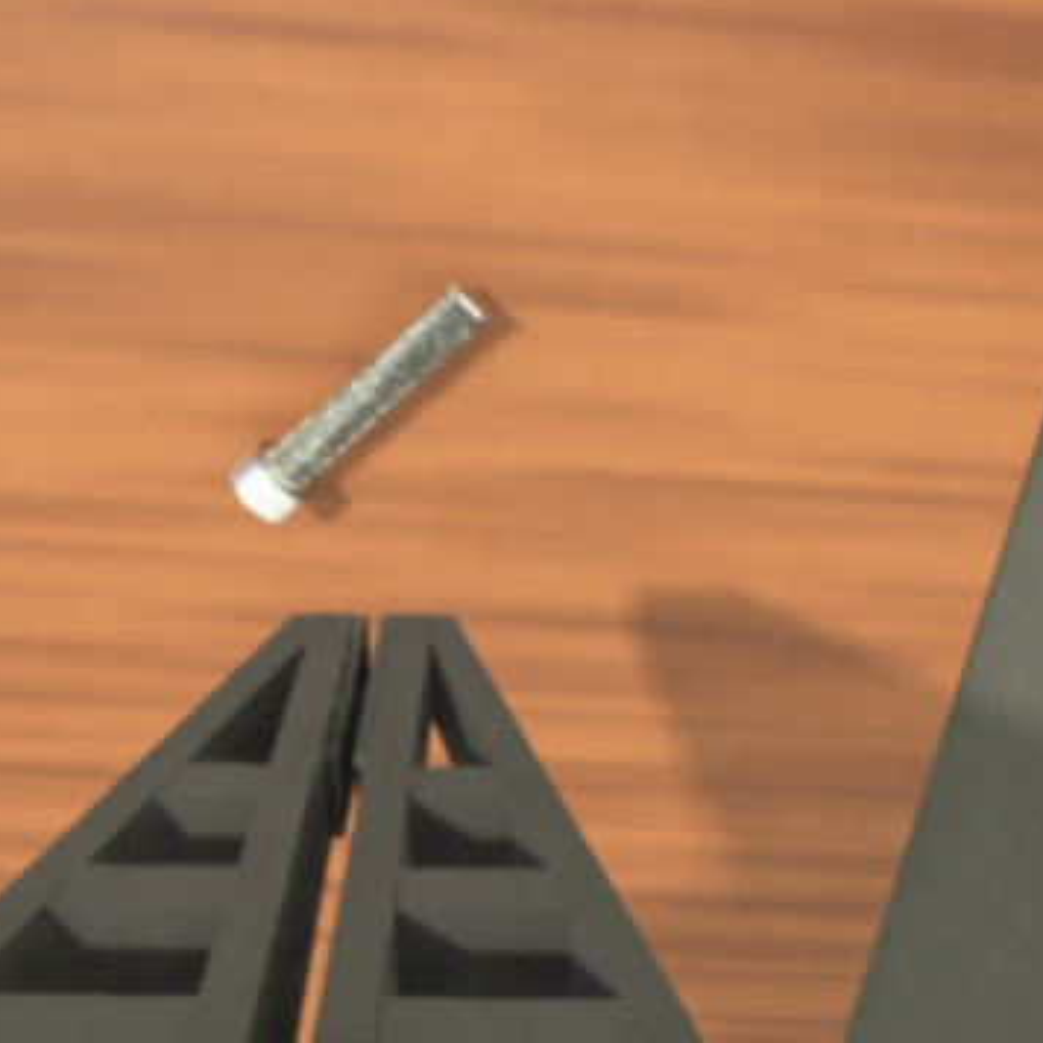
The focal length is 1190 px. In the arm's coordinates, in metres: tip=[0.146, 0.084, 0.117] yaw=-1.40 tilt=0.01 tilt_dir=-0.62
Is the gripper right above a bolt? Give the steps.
Bolt: pixel (355, 405)
Spot straight below the gripper: (424, 388)
Gap right in the image ≈ -0.006 m
Gap up in the image ≈ 0.001 m
Image right, in the arm's axes = (cos(yaw), sin(yaw)) = (cos(-1.40), sin(-1.40)) = (0.170, -0.985)
Image up, in the arm's axes = (-sin(yaw), cos(yaw)) = (0.985, 0.170)
Move = gap right × image right + gap up × image up = -0.006 × (0.170, -0.985) + 0.001 × (0.985, 0.170) = (0.000, 0.006) m
Goal = tip + move = (0.146, 0.084) + (0.000, 0.006) = (0.146, 0.090) m
Length of the move = √(0.000² + 0.006²) = 0.006 m
Lined up (within 0.02 m)? 0.006 < 0.02, so yes
